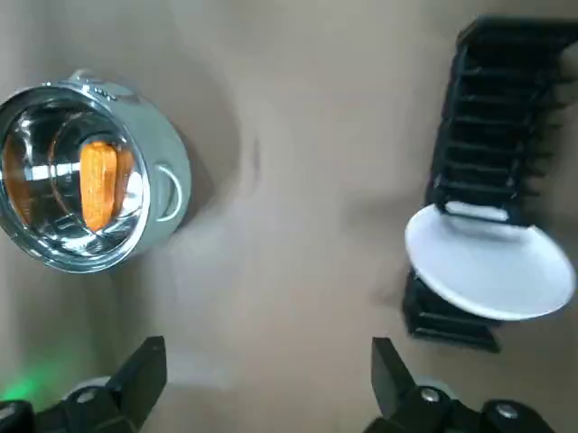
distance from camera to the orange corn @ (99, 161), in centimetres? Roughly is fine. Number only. 48
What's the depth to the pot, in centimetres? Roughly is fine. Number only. 48
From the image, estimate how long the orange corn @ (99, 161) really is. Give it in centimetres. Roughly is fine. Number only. 13
